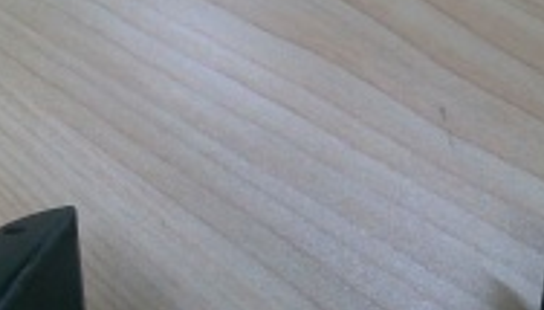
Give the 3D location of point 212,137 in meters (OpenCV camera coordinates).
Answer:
(-0.012, -0.003, 0.125)

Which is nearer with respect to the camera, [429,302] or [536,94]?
[429,302]

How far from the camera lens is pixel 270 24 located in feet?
0.46

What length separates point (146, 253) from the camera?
0.364 feet

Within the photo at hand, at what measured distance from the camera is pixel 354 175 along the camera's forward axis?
121 mm

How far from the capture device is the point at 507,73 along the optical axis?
13.6cm

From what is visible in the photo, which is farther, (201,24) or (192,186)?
(201,24)

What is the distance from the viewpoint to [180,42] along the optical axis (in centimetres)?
13.8

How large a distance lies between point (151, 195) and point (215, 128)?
0.062 ft

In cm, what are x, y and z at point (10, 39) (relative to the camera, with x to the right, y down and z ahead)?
(-5.7, -2.5, 13.7)

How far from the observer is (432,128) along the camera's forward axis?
127 mm

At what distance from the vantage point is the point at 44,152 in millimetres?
122

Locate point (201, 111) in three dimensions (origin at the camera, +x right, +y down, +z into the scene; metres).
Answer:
(-0.014, -0.009, 0.128)

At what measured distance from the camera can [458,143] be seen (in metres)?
0.13

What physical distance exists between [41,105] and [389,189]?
71mm

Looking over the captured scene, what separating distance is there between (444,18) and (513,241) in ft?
0.18

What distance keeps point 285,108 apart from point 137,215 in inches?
1.46

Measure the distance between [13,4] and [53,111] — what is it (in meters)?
0.03

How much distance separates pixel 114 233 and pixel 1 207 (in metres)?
0.02

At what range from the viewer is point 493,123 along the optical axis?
12.9 centimetres

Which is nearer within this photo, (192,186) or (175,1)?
(192,186)
